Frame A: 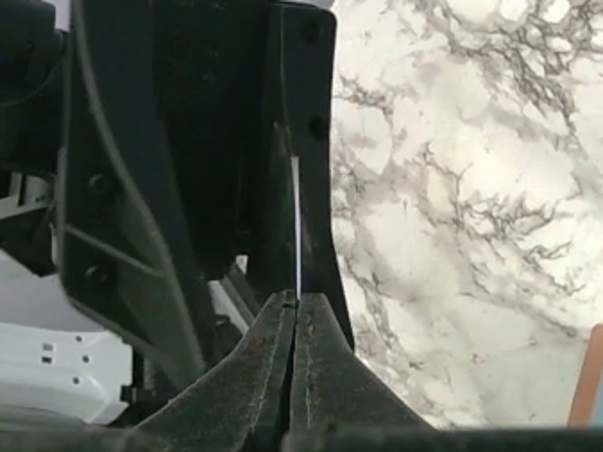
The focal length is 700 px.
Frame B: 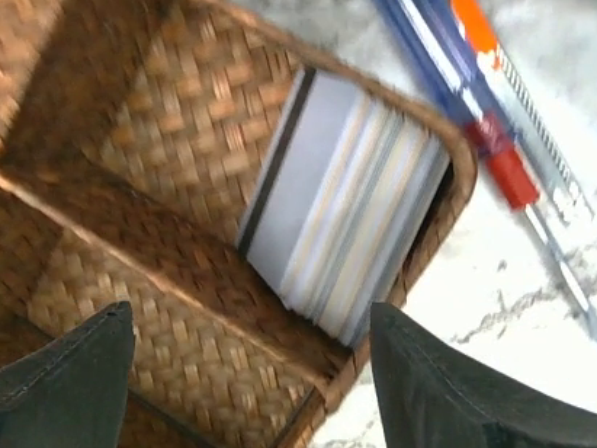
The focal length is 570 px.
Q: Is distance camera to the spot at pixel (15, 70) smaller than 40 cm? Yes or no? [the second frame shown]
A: Yes.
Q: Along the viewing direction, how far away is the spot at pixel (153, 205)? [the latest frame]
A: 26.8 cm.
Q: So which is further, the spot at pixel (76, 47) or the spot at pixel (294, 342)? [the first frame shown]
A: The spot at pixel (76, 47).
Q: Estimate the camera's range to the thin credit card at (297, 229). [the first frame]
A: 21.1 cm.
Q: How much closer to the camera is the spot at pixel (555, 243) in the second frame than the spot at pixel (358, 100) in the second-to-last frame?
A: 43.4 cm.
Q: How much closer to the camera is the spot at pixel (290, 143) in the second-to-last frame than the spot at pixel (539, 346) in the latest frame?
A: 3.6 cm.
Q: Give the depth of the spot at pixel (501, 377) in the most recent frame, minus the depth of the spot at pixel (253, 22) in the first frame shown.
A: -13.9 cm.
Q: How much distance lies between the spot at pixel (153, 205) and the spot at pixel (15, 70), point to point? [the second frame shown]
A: 10.1 cm.
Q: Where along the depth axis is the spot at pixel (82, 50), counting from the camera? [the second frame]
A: 22.7 cm.
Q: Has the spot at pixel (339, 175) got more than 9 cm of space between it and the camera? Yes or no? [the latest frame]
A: Yes.
